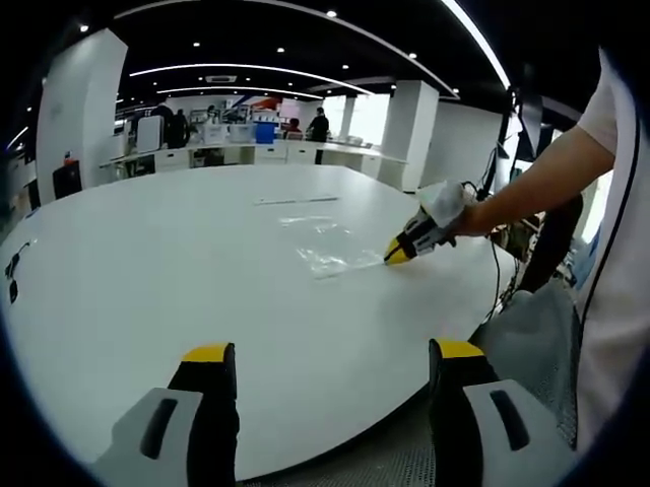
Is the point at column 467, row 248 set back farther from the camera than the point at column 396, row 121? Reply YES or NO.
NO
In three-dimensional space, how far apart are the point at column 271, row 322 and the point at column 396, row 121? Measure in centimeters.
470.0
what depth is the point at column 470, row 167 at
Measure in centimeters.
363.3
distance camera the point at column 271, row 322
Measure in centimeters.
25.5
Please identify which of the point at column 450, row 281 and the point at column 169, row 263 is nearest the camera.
point at column 169, row 263
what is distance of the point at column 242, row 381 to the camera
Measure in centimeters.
17.5
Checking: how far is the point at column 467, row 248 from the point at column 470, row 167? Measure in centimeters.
430.9
